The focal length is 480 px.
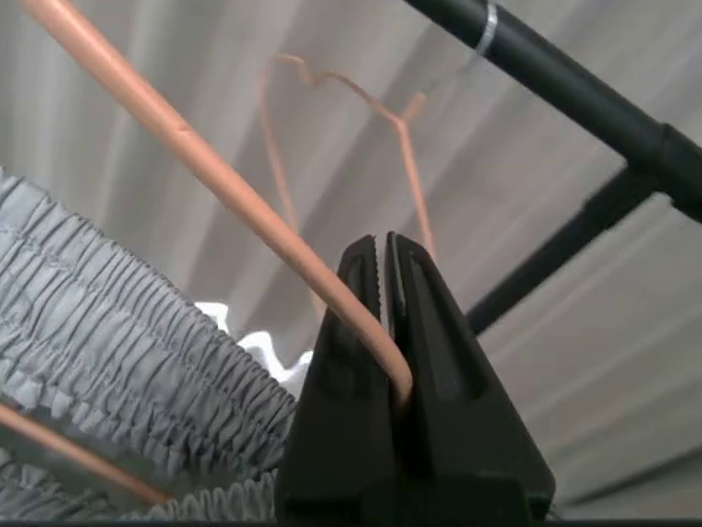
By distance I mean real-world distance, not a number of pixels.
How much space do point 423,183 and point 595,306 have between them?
0.48 m

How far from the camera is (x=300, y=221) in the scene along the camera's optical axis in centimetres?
107.0

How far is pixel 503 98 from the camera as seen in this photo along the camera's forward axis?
83.1 centimetres

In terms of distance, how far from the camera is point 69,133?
107.2cm

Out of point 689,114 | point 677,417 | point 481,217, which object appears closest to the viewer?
point 689,114

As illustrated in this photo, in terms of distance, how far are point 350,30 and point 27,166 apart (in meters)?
0.89

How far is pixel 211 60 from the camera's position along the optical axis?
35.67 inches

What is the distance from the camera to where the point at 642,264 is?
3.153ft

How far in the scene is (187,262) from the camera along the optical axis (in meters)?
1.22

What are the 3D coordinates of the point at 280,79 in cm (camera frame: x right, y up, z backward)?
(-13.6, 35.1, -89.7)

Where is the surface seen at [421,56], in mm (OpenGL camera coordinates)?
(123, 359, -818)

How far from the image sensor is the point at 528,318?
111.0 cm

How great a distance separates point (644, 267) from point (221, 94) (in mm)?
926

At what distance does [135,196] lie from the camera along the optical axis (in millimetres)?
1133

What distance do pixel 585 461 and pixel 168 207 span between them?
140.1cm

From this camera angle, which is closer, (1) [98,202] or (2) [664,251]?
(2) [664,251]

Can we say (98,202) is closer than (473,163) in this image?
No

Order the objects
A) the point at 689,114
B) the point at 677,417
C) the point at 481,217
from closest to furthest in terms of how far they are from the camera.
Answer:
1. the point at 689,114
2. the point at 481,217
3. the point at 677,417

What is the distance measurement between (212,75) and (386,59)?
348mm

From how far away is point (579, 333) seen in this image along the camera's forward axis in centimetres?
110.0

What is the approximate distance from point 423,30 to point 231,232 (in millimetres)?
623

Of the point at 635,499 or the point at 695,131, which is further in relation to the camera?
the point at 635,499

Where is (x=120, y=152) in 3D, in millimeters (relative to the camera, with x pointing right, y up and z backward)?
(-531, 255, -1072)
